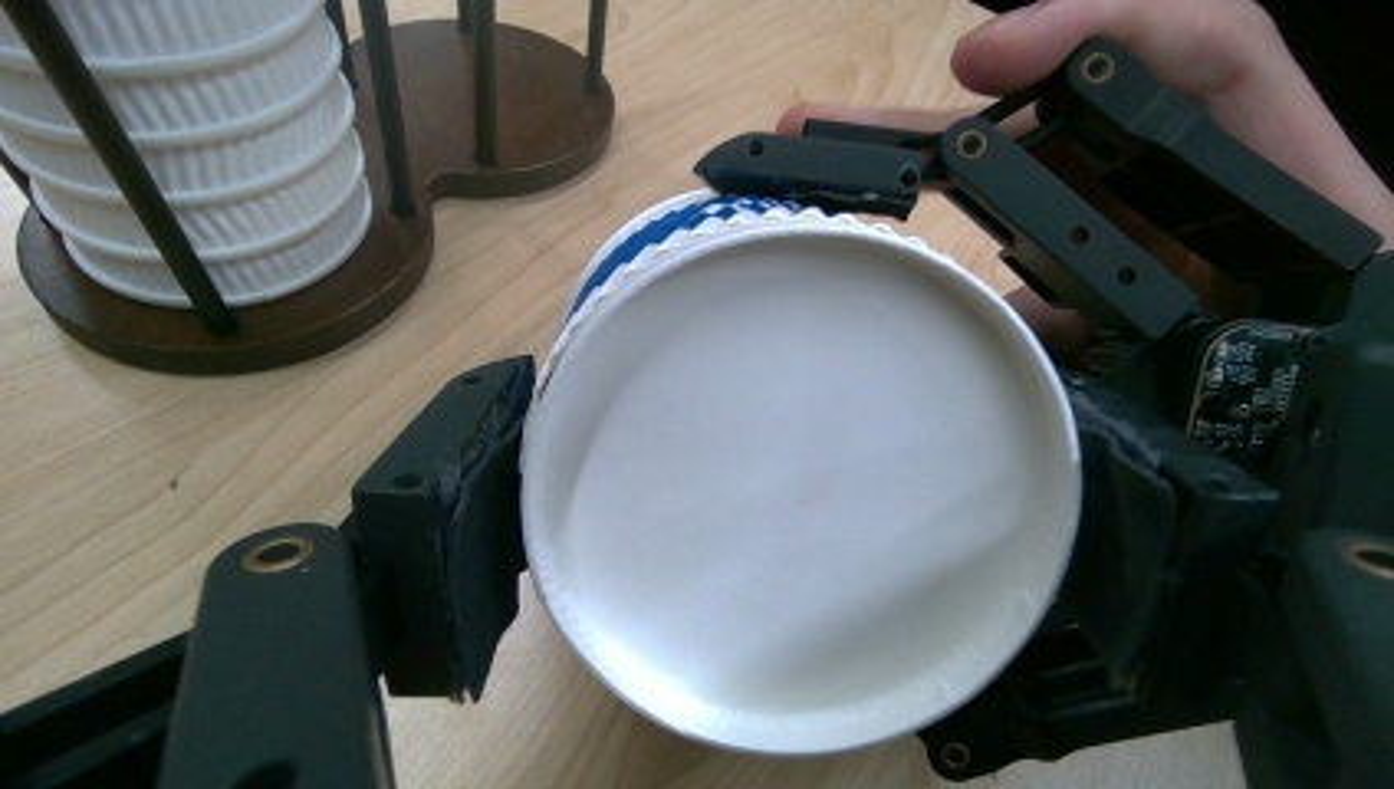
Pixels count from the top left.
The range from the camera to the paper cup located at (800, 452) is 7.9 cm.
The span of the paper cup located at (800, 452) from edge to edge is 6.1 cm.
